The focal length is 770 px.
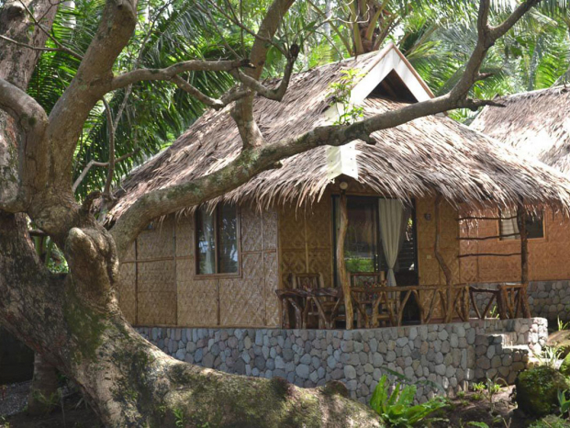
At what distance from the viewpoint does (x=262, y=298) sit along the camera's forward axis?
9.79m

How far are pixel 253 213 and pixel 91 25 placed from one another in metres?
3.70

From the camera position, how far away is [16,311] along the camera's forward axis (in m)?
6.65

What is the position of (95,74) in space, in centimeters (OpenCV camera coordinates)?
(-160, -117, 651)

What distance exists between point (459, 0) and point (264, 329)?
22.3 feet

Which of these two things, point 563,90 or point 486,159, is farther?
point 563,90

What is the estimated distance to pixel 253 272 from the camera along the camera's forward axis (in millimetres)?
9960

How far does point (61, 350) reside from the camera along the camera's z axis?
6.57 meters

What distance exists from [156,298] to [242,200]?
2.94 m

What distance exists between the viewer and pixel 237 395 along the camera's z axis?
20.8 feet

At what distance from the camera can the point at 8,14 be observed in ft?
25.0

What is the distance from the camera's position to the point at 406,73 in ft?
36.0

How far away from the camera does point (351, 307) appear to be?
8826mm

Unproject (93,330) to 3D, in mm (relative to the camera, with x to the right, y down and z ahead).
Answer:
(-1611, 975, 6480)

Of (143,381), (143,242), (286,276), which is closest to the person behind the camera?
(143,381)

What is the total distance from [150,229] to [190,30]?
3058mm

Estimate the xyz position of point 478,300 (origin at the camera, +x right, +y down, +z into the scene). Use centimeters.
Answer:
(370, 166, 1465)

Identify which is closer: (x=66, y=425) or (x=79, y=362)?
(x=79, y=362)

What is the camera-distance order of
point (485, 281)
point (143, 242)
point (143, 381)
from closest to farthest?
point (143, 381), point (143, 242), point (485, 281)

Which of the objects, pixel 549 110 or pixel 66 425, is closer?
pixel 66 425

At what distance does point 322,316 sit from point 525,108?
9.10 meters

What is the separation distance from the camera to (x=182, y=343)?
35.6 feet

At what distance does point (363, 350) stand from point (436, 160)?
107 inches
